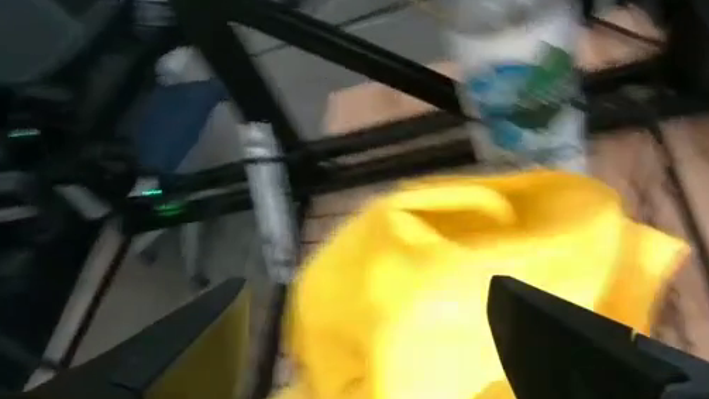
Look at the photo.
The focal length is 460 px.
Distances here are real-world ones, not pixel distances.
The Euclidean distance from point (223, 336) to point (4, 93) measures 47.1 centimetres.
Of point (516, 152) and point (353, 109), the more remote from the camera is point (353, 109).
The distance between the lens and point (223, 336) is 8.3 centimetres.
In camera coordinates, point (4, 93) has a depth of 41.6 centimetres.
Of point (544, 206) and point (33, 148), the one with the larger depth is point (33, 148).
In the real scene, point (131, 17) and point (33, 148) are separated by 24.2 centimetres, point to point.
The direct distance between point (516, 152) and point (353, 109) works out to 27.0 centimetres.
